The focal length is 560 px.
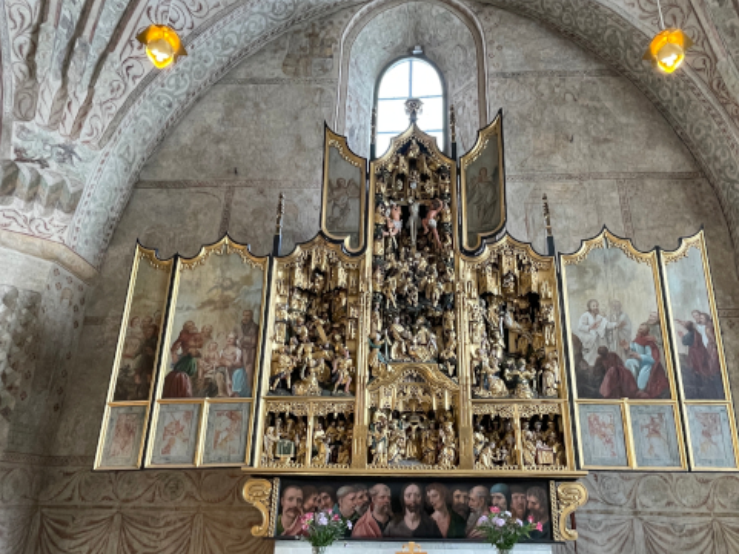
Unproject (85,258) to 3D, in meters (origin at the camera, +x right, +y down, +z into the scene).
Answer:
(-4.35, -0.27, 9.13)

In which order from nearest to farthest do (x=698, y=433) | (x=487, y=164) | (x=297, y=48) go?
1. (x=698, y=433)
2. (x=487, y=164)
3. (x=297, y=48)

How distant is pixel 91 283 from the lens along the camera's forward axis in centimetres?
953

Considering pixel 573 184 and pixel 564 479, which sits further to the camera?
pixel 573 184

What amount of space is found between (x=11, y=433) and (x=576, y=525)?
25.7ft

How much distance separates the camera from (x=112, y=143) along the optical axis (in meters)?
9.41

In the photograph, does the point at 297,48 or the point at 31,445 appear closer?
the point at 31,445

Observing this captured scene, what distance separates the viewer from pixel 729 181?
8597 mm

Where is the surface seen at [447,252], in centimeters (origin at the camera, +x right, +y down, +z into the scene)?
(106, -32, 751)

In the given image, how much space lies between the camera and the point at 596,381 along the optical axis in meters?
6.53

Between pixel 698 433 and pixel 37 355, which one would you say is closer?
pixel 698 433

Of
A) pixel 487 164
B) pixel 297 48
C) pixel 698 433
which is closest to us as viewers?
pixel 698 433

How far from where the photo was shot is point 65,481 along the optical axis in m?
8.42

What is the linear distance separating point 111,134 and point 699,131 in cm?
946

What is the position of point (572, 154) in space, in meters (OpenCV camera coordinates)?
(3.50, -2.11, 9.57)

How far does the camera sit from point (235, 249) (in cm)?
761

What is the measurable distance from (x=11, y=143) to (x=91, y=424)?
164 inches

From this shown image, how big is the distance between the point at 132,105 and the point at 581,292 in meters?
7.56

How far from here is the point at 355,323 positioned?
7234 millimetres

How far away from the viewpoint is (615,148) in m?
9.55

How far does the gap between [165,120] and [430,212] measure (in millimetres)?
5454

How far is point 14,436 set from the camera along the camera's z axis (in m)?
8.06

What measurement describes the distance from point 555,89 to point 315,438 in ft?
24.4
